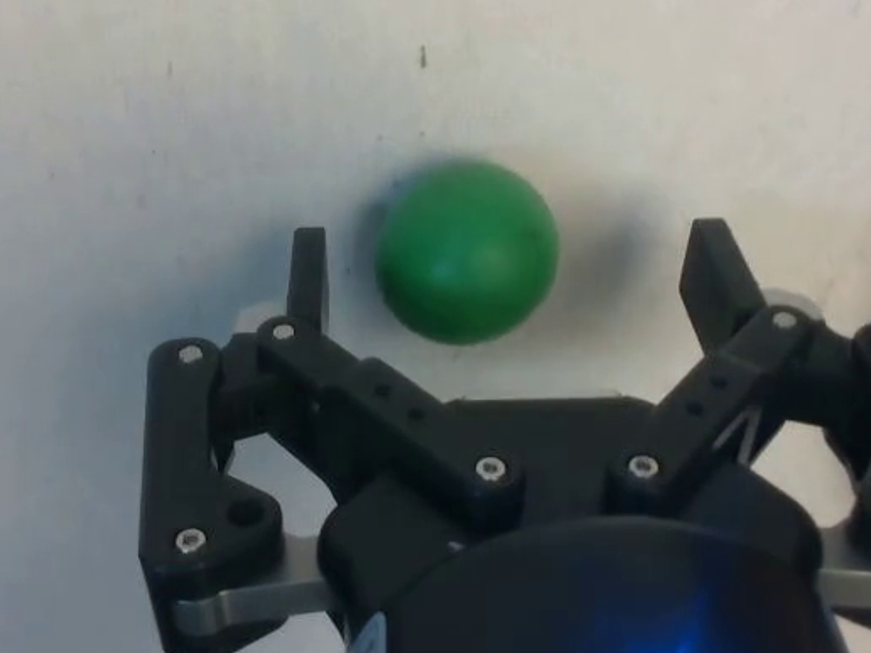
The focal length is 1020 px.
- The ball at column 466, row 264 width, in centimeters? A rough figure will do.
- 4 centimeters
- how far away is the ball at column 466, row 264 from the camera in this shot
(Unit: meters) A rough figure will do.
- 0.22 meters
